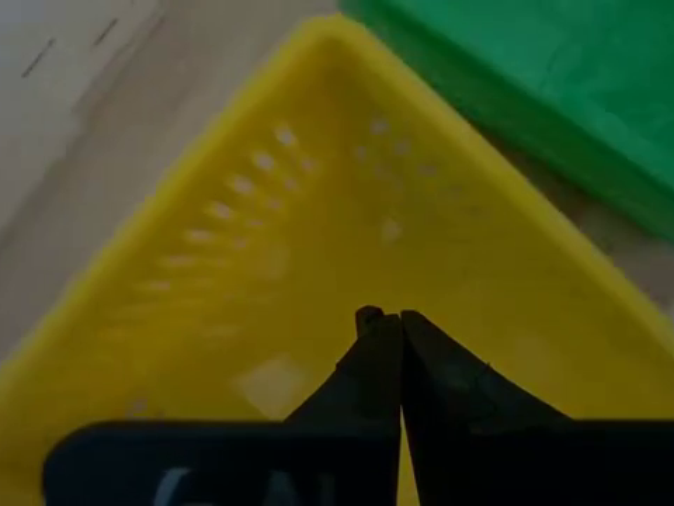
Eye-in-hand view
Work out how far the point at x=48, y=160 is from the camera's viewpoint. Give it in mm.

Approximately 142 mm

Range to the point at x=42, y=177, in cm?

Approximately 14.3 cm

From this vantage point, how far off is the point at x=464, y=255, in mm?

Approximately 144 mm

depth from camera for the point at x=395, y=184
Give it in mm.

Approximately 141 mm

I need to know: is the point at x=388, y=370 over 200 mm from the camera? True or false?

False

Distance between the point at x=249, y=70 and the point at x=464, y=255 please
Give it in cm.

Approximately 8.8 cm

